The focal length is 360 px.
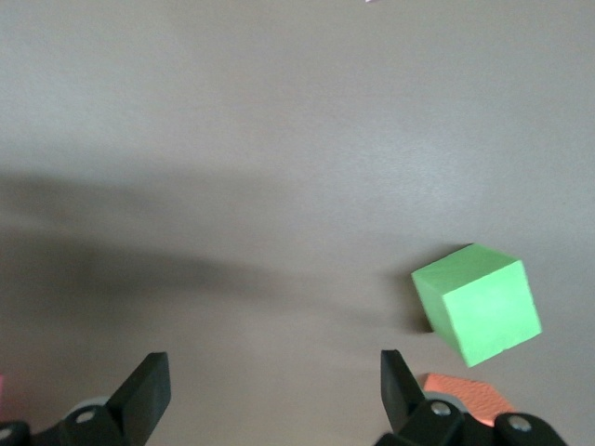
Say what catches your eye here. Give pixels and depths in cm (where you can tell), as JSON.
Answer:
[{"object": "green block", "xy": [479, 303], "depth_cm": 24.9}, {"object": "orange block", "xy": [465, 396]}]

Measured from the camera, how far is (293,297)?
11.91 inches

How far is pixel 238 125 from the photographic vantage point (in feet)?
0.926

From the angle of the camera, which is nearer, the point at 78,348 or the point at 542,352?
the point at 78,348

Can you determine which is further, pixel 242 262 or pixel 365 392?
pixel 365 392

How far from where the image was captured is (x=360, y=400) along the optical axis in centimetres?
31.8

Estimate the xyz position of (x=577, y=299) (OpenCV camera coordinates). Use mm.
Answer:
(247, 67, 316)

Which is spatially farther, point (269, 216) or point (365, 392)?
point (365, 392)

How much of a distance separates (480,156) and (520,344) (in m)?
0.172

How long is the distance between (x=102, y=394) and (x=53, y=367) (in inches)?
1.83

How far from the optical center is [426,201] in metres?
0.297

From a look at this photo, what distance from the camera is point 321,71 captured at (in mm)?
280

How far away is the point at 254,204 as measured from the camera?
29.1 cm

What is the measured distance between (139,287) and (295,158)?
0.166 metres

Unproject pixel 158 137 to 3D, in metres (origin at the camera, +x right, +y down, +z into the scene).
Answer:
(-0.110, -0.068, 0.280)

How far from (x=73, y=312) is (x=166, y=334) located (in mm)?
78

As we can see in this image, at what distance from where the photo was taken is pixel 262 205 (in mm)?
291

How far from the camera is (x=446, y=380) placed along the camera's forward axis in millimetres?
311
